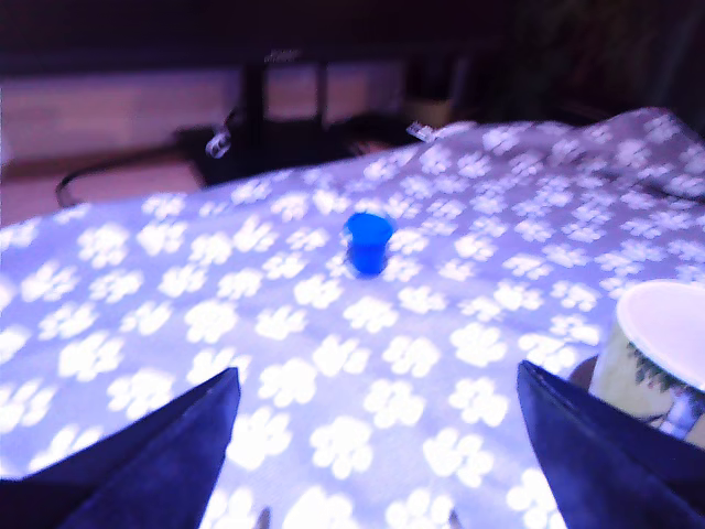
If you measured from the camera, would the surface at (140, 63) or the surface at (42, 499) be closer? the surface at (42, 499)
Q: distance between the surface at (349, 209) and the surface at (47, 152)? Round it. approximately 34 centimetres
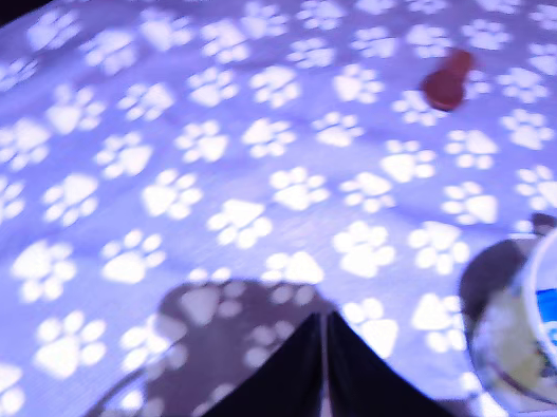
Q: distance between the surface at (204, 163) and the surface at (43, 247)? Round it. approximately 10 centimetres
